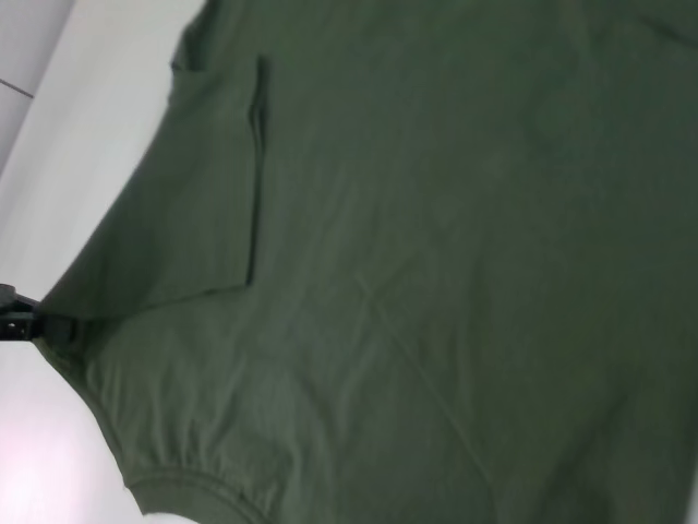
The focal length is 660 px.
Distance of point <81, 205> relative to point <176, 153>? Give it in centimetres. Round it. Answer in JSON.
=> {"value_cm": 16}
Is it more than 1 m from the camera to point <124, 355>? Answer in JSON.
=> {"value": false}
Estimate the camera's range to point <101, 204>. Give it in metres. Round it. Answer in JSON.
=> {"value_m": 0.59}
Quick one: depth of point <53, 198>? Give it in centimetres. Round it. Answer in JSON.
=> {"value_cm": 66}
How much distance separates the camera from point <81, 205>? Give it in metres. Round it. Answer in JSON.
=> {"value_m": 0.62}
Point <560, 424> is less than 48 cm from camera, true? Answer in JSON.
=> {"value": true}
